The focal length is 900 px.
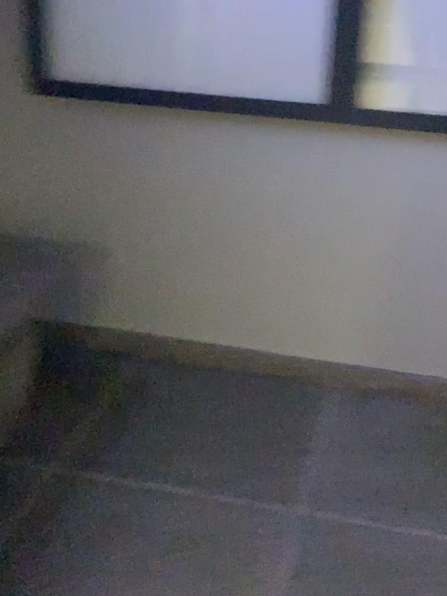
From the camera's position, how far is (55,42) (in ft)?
8.87

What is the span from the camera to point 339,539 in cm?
225

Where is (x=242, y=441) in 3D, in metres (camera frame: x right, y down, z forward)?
(0.06, 0.41, 2.63)

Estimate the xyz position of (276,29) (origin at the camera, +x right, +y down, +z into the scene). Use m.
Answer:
(0.15, -0.77, 2.53)

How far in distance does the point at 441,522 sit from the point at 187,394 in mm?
901

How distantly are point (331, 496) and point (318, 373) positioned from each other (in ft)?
1.94

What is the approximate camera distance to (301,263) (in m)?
2.81

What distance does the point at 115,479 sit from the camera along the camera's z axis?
8.05ft

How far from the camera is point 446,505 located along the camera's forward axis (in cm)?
238

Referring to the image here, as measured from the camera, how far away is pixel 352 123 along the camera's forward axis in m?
2.58

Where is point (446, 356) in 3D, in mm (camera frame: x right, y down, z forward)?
(699, 183, 2817)

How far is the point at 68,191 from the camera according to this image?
9.50 ft

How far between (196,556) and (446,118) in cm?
136

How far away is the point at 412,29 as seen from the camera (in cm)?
244

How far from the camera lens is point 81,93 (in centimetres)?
275

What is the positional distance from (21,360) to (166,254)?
0.56m
